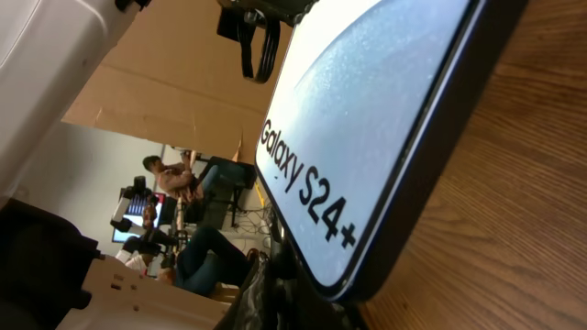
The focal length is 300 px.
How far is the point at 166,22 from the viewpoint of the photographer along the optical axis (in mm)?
687

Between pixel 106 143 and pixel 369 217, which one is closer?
pixel 369 217

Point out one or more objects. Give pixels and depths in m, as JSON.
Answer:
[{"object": "phone", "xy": [366, 137], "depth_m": 0.052}]

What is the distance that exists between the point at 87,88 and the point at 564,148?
2.831ft

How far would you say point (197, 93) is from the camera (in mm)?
778

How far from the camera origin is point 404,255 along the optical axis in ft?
1.252

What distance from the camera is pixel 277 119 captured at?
99mm

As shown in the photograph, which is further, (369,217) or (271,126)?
(271,126)

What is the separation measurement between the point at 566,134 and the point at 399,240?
0.305 m

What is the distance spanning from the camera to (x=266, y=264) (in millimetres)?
83

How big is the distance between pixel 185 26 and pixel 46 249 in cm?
62.9

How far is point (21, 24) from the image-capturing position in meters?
0.141

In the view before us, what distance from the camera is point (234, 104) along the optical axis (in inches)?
32.00

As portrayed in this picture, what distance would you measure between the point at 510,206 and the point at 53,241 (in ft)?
1.276

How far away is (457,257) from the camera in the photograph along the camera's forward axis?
318mm

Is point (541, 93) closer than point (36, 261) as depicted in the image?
No

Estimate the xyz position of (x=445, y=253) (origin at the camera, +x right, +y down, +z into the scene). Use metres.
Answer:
(0.173, 0.101, 0.332)

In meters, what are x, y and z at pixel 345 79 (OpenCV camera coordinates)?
(0.012, -0.018, 0.064)
